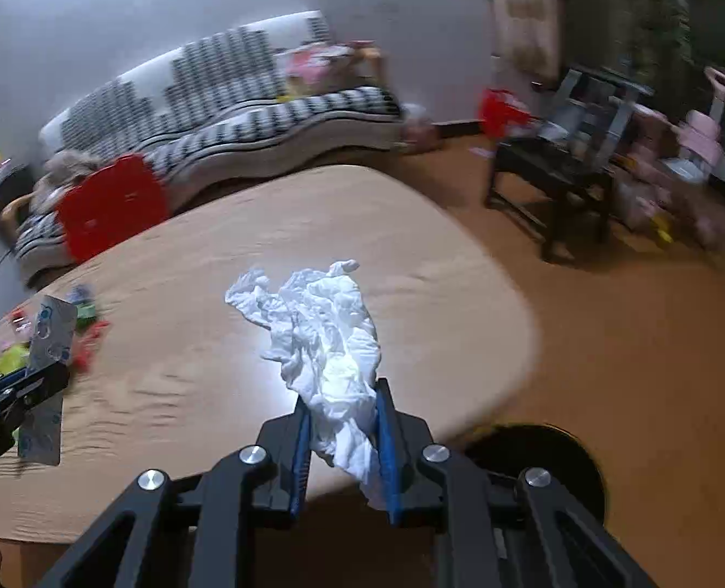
The crumpled white tissue seen at (320, 328) lies at roughly 0.133 m from the camera.
The straight-line distance between the crumpled white tissue seen at (320, 328) and the dark bench seen at (554, 181) is 1.022 m.
Seen from the camera, the spot at (90, 451) lies at a depth of 0.204 m.
